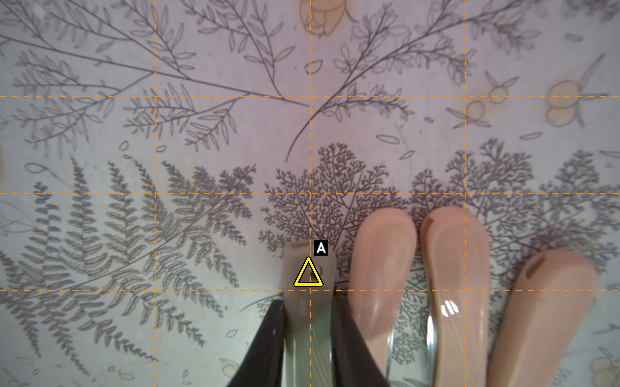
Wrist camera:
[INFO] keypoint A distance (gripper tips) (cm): 2.6
